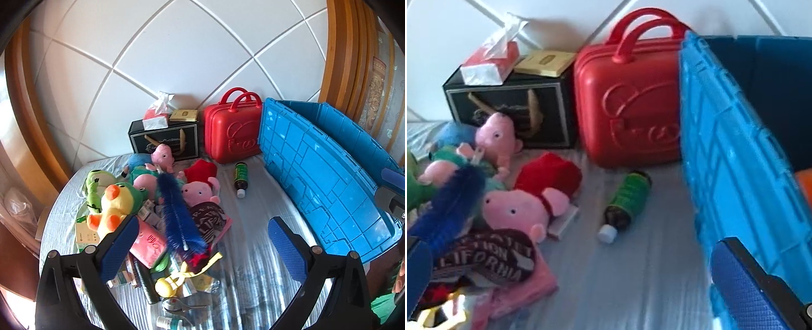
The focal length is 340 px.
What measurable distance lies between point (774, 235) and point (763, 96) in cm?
38.6

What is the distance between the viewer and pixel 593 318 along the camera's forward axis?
0.465m

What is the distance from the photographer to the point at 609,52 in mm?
589

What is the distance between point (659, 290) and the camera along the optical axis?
49.5cm

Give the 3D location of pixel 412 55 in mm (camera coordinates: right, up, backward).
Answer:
(-524, 288, -769)

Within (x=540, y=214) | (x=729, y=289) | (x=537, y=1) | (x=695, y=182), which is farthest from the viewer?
(x=537, y=1)

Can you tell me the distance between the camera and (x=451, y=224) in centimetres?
43.3

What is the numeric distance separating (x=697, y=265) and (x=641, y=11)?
1.491 ft

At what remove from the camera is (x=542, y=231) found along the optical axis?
51.9 centimetres

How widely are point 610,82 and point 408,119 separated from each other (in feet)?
2.352

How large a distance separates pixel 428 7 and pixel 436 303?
2.265ft

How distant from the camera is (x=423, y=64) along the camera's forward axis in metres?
0.787

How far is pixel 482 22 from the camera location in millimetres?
706

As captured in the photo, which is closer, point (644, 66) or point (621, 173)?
point (644, 66)

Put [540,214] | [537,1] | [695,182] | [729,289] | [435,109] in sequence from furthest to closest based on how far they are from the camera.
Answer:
[435,109], [537,1], [540,214], [695,182], [729,289]

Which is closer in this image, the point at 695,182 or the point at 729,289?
the point at 729,289

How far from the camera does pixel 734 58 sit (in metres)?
0.502

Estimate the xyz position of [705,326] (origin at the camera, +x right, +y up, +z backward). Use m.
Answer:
(0.144, -0.234, -0.444)

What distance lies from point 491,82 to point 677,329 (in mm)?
555

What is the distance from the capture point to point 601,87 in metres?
0.571

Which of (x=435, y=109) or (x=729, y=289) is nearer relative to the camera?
(x=729, y=289)

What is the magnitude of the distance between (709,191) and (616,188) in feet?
0.918

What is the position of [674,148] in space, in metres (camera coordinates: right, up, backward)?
(0.127, 0.031, -0.667)
